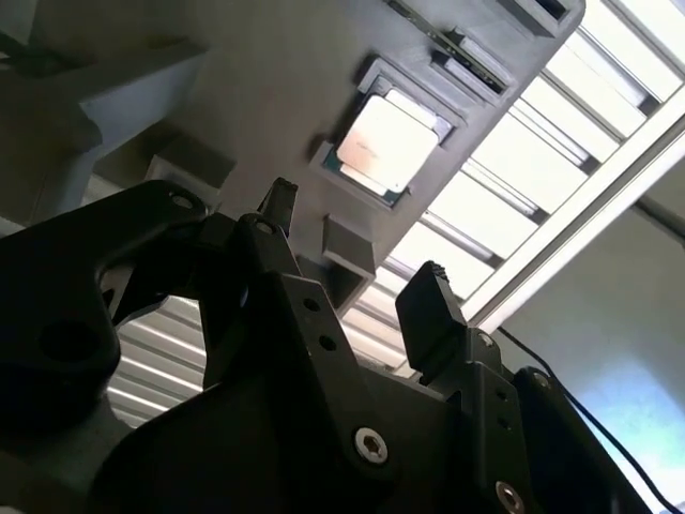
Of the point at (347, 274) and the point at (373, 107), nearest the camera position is the point at (373, 107).
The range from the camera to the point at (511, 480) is 7.0 cm.
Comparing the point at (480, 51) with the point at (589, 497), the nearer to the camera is the point at (589, 497).
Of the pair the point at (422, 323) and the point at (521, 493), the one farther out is the point at (422, 323).
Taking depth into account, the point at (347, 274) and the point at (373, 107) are 9.7 cm apart.
